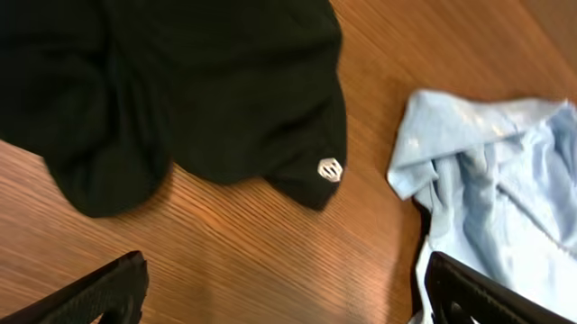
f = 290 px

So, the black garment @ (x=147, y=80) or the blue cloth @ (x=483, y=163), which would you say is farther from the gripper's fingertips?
The blue cloth.
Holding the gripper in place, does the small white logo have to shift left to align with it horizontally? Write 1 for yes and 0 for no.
1
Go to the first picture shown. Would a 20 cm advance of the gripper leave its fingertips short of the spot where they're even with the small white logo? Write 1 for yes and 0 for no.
0
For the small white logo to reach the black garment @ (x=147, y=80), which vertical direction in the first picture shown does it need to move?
Up.
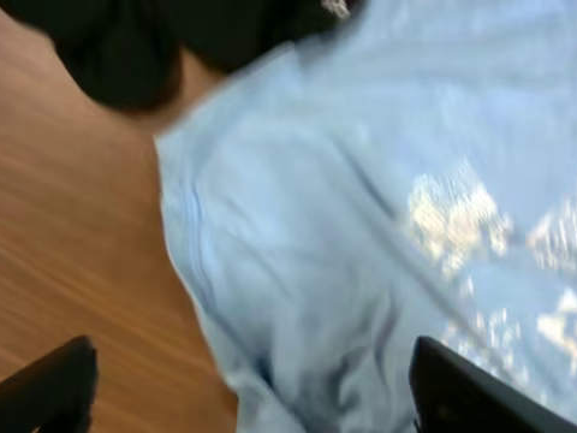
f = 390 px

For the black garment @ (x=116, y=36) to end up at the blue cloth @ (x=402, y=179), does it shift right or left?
Right.
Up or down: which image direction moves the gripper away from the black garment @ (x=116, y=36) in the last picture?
Down.
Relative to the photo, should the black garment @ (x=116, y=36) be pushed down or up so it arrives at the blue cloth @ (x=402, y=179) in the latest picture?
Down.
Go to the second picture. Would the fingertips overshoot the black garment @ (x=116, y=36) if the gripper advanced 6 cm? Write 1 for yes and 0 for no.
0
